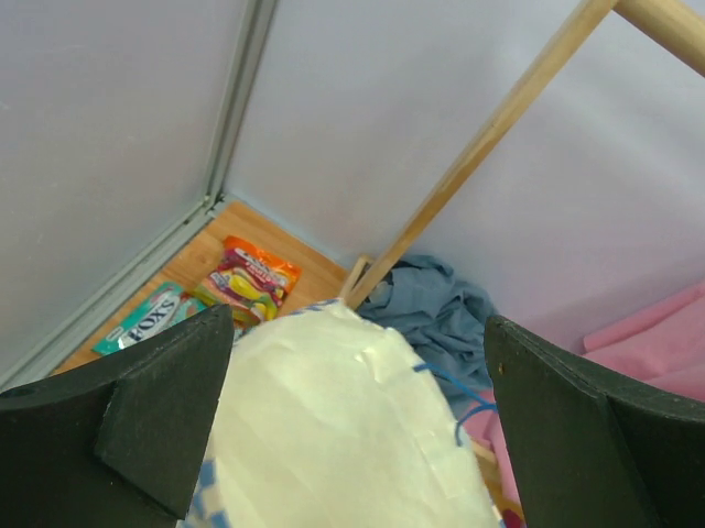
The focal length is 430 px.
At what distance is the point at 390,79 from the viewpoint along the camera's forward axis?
57.9 cm

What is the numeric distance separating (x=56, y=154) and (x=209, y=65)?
0.241 meters

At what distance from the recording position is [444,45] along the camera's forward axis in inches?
20.91

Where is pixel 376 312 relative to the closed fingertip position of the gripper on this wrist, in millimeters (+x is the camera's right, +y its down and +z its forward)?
(26, 49, 502)

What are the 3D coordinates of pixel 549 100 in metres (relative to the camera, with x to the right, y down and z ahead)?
(0.237, -0.210, 0.534)

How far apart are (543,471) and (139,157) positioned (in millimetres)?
564

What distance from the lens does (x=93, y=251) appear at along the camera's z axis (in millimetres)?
552

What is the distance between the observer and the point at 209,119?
0.649 m

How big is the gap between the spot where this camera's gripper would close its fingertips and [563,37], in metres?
0.343

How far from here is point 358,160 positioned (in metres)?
0.672

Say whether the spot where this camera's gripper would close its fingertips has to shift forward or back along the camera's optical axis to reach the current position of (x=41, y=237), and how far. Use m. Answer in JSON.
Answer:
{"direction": "forward", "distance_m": 0.291}

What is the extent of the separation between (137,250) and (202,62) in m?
0.311

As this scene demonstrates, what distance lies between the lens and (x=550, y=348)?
10.9 centimetres

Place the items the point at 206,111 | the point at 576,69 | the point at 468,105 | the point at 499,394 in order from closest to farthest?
the point at 499,394 < the point at 576,69 < the point at 468,105 < the point at 206,111

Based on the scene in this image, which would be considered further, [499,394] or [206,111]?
[206,111]

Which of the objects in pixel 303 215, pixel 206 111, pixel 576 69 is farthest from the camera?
pixel 303 215

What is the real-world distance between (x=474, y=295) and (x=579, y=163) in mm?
250

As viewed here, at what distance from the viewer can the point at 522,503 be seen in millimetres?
113

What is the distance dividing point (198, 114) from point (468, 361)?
554 mm

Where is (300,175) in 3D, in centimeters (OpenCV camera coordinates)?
(-10.0, -15.6, 72.7)

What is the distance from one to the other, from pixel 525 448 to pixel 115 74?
0.464 metres

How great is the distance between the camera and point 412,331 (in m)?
0.672

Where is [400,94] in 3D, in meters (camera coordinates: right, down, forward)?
(0.056, -0.238, 0.587)

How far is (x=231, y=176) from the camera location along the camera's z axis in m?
0.778

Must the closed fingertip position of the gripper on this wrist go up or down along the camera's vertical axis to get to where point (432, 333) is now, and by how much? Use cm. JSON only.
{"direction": "down", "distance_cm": 8.6}

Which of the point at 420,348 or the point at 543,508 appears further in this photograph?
the point at 420,348

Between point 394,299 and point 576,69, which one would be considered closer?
point 576,69
